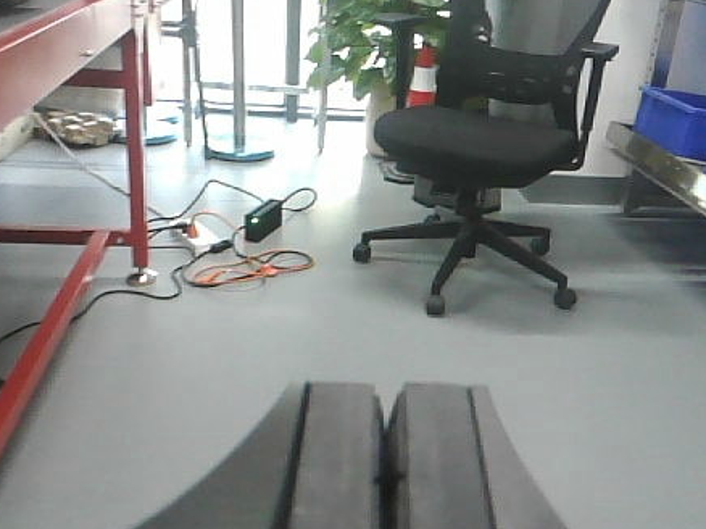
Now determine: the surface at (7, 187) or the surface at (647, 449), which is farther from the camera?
Measured from the camera, the farther of the surface at (7, 187) and the surface at (647, 449) is the surface at (7, 187).
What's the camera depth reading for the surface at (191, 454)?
In camera coordinates, the surface at (191, 454) has a depth of 1.50 m.
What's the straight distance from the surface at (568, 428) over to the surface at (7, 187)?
A straight line from the surface at (568, 428) to the surface at (7, 187) would be 2.03 m long.
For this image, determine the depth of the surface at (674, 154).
The surface at (674, 154) sits 2.42 m from the camera.
